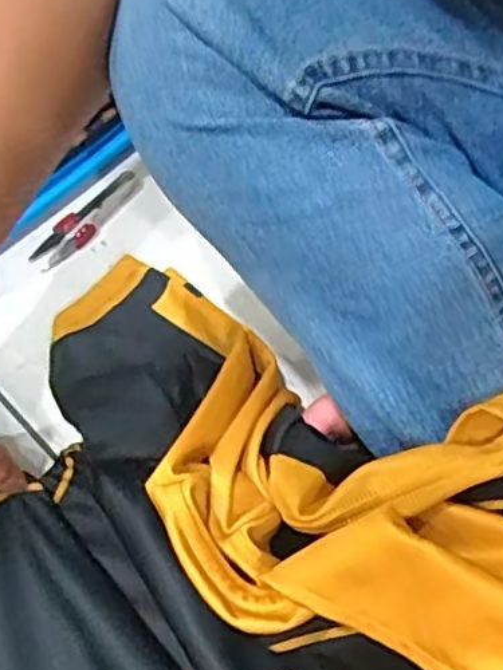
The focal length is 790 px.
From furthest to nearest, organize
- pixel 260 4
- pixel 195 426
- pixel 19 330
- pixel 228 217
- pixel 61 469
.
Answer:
1. pixel 19 330
2. pixel 61 469
3. pixel 195 426
4. pixel 228 217
5. pixel 260 4

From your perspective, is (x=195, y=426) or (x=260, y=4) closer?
(x=260, y=4)

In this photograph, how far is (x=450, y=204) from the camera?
0.330 m

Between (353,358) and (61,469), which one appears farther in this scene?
(61,469)

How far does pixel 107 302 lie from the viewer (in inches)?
20.88

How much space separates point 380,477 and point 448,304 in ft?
0.268

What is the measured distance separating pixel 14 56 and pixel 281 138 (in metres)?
0.130

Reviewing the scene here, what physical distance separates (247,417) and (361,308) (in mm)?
96

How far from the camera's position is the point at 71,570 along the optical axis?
1.392ft

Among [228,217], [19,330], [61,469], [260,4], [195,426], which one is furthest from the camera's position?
[19,330]

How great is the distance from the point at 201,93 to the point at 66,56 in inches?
3.00

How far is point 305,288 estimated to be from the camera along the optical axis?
357 mm

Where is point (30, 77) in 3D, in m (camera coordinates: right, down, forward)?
(-0.100, -0.117, 0.363)

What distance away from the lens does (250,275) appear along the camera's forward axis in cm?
37.5

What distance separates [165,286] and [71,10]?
0.689ft

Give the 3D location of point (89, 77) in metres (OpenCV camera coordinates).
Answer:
(-0.077, -0.123, 0.382)

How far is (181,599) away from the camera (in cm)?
41.1

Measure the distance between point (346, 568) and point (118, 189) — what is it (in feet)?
1.212

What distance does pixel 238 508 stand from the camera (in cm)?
38.0

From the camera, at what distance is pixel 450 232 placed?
328mm

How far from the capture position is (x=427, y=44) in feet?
1.084

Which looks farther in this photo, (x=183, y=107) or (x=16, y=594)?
(x=16, y=594)

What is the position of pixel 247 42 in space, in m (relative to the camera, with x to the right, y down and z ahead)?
(-0.002, -0.118, 0.320)
